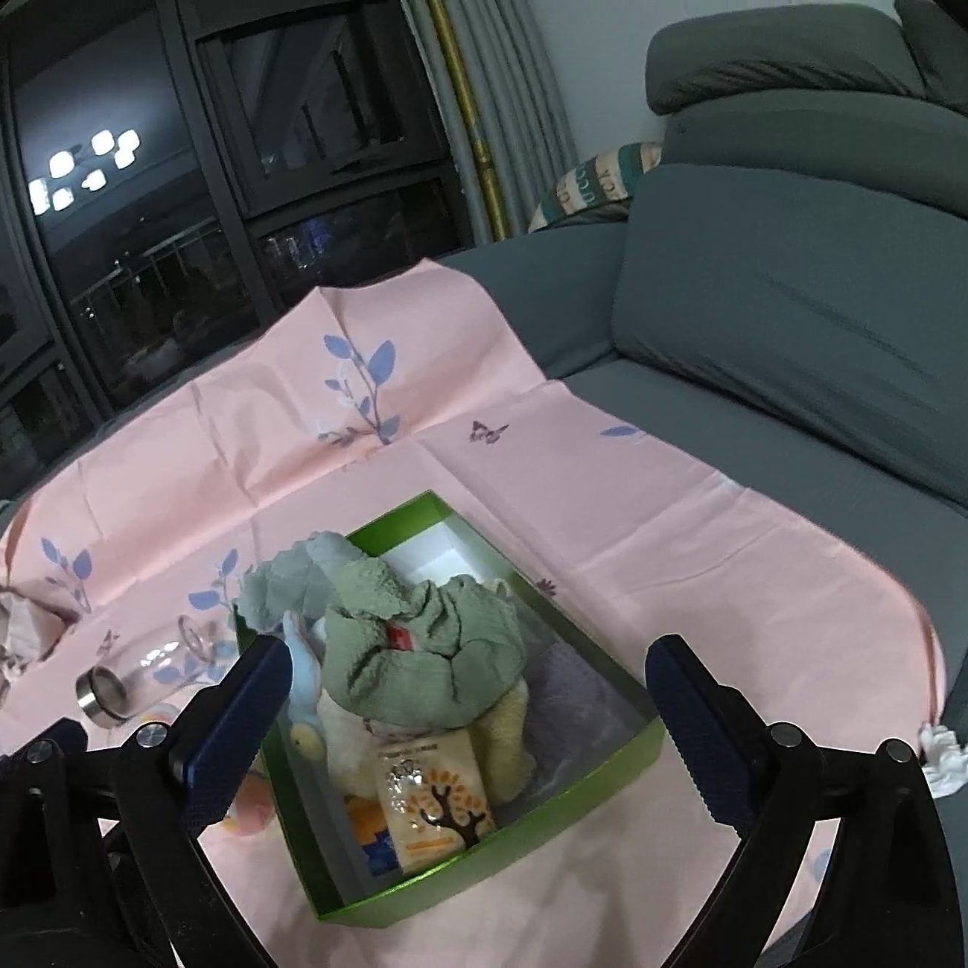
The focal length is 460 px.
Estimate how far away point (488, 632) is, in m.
0.217
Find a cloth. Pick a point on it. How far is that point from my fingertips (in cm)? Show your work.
Where the fingertips would meet: at (475, 635), depth: about 12.9 cm
Cloth: at (459, 657), depth: about 20.8 cm
Ahead = object depth - fingertip depth = 20.8 - 12.9 = 7.9 cm
Right of the fingertips: about -0.7 cm
Down from the fingertips: about 3.3 cm
Distance = sqrt(ahead^2 + right^2 + down^2) = sqrt(7.9^2 + (-0.7)^2 + 3.3^2) = 8.6 cm
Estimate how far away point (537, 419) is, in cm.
57.9
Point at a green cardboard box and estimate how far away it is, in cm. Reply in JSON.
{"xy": [422, 539], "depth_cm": 38.6}
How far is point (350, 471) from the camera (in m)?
0.587
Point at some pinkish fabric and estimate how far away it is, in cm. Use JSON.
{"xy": [642, 539], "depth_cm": 37.2}
